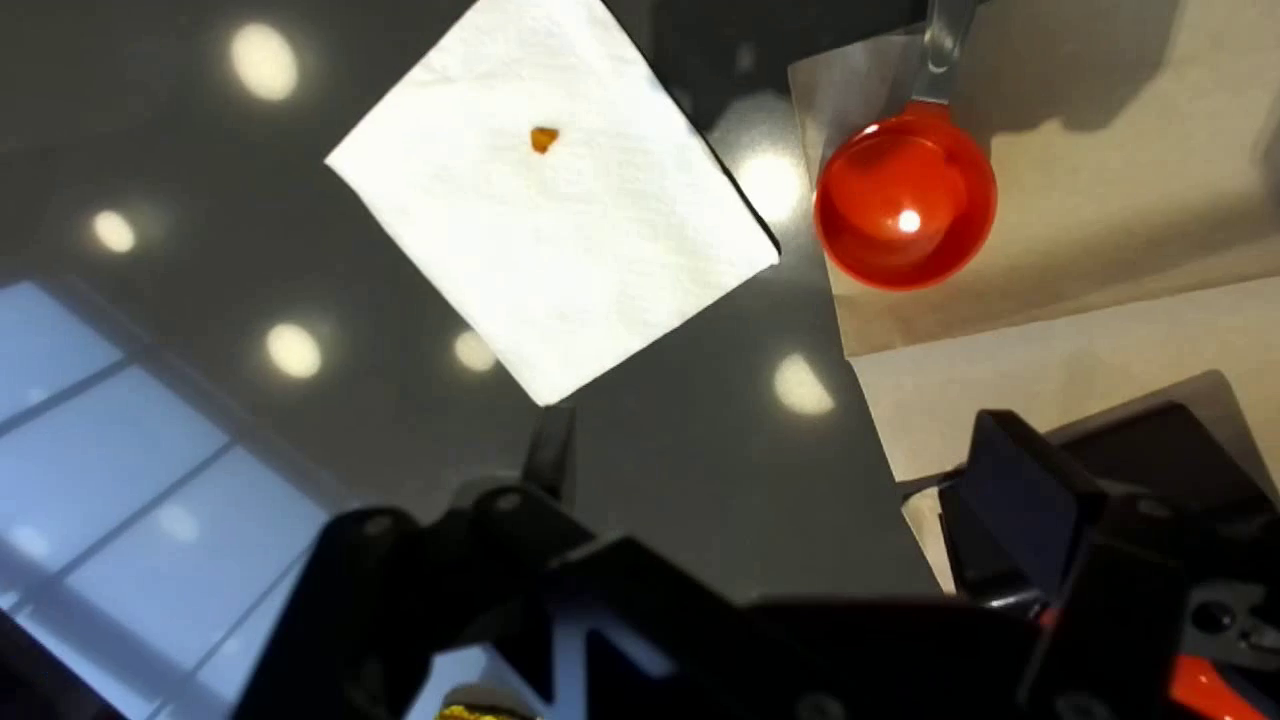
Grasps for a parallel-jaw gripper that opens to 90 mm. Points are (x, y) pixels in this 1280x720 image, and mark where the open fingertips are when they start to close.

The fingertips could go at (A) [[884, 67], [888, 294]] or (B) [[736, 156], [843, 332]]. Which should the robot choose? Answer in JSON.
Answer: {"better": "A", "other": "slips"}

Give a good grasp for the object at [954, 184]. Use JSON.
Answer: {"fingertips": [[793, 223], [1013, 145]]}

